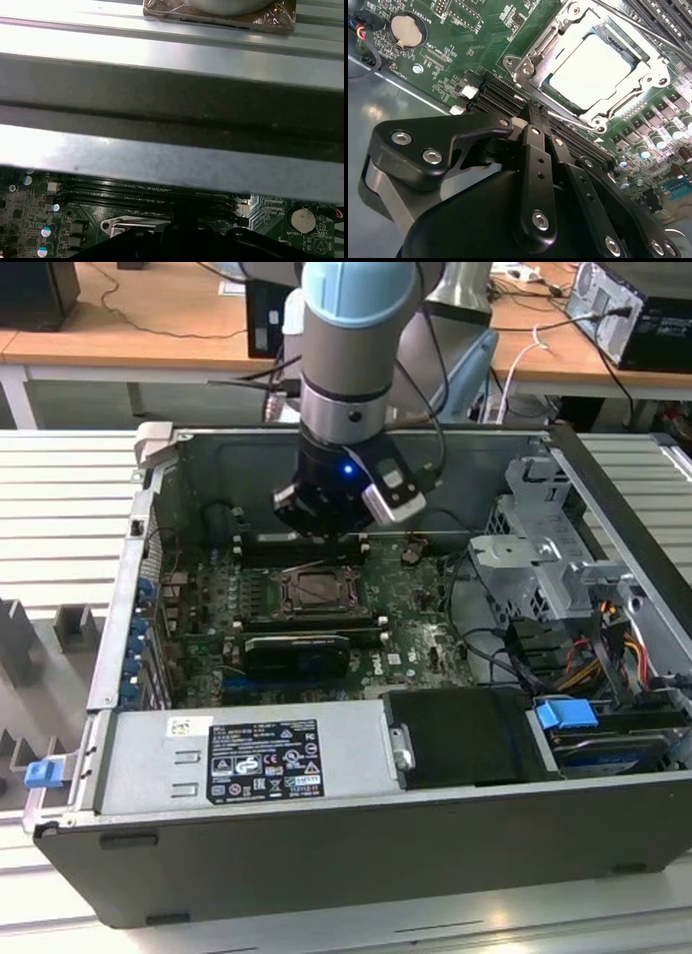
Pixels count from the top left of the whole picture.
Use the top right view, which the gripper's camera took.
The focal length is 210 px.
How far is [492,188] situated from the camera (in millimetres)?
75

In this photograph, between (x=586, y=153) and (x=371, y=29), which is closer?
(x=371, y=29)

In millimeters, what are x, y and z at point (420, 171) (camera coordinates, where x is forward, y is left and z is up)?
(64, 30, -13)

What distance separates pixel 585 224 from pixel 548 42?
108mm

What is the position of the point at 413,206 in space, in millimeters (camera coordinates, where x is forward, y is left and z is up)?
(64, 32, -24)

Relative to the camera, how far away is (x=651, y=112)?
0.537 ft

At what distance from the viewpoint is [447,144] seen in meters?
0.078

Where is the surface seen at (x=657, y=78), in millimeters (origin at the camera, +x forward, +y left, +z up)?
(146, -96, 34)

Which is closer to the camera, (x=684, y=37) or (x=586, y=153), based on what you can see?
(x=684, y=37)

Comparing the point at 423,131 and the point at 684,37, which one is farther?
the point at 684,37

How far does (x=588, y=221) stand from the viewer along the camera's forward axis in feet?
0.231

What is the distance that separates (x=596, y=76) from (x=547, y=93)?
1.43 inches

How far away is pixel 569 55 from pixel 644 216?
0.099 metres

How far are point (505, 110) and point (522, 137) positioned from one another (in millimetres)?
65

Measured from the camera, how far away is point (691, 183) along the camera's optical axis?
201mm

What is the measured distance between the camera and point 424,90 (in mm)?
170

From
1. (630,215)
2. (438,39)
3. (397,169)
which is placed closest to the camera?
(397,169)

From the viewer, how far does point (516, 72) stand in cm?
15.0

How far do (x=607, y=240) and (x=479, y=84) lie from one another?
11.6cm

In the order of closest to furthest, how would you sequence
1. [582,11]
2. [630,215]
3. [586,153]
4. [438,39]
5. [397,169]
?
[397,169] < [630,215] < [582,11] < [438,39] < [586,153]

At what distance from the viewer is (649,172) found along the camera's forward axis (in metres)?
0.206

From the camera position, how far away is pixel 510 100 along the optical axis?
16.8 cm

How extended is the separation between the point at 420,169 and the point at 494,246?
31 millimetres
